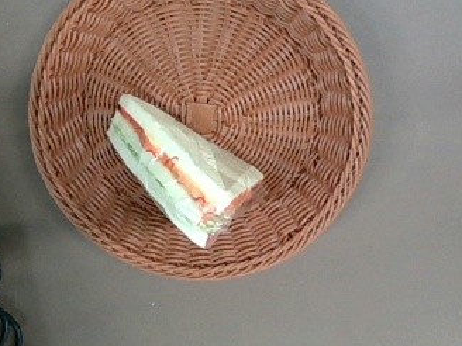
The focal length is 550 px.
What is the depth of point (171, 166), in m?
0.439
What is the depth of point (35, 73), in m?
0.453
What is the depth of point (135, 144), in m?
0.463
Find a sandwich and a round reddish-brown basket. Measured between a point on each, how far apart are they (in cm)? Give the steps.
Sandwich: pixel (185, 168), depth ≈ 43.3 cm
Round reddish-brown basket: pixel (302, 56), depth ≈ 49.2 cm
Gap across the image ≈ 14.2 cm
Depth gap = 49.2 − 43.3 = 5.9 cm
Straight-line distance = √(gap across the image² + depth gap²) = √(14.2² + 5.9²) = 15.4 cm
